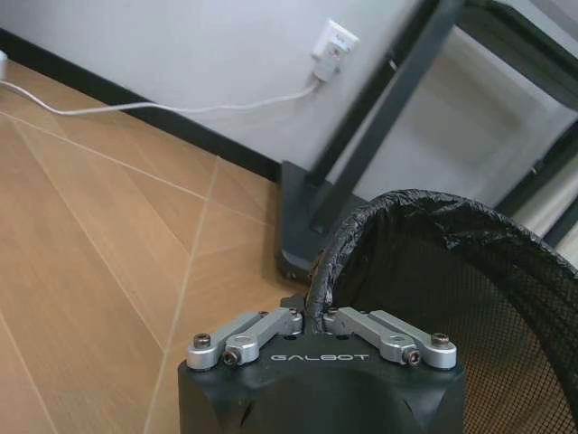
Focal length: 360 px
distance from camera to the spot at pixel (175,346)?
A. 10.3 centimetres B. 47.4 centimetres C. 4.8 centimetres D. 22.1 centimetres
B
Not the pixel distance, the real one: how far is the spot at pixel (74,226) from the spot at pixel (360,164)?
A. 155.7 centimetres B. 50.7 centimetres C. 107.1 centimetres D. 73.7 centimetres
B
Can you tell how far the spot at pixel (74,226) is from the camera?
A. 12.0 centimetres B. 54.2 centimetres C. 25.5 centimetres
B
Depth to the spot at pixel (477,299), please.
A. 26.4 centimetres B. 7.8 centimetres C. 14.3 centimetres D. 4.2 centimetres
A
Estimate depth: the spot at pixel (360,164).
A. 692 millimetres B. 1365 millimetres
A
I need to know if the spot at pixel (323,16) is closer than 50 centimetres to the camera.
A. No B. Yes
A
